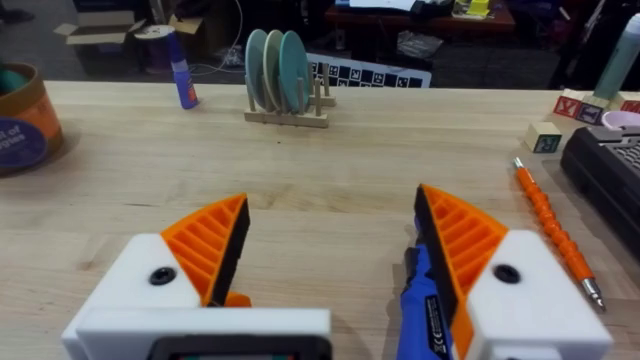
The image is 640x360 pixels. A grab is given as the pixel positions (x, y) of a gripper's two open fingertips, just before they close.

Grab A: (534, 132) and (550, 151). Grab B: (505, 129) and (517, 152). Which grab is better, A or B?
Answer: A

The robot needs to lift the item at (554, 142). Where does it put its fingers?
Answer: [[516, 134], [565, 148]]

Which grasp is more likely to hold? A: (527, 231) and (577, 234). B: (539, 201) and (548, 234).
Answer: A

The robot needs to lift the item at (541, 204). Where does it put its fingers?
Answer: [[528, 218], [562, 219]]

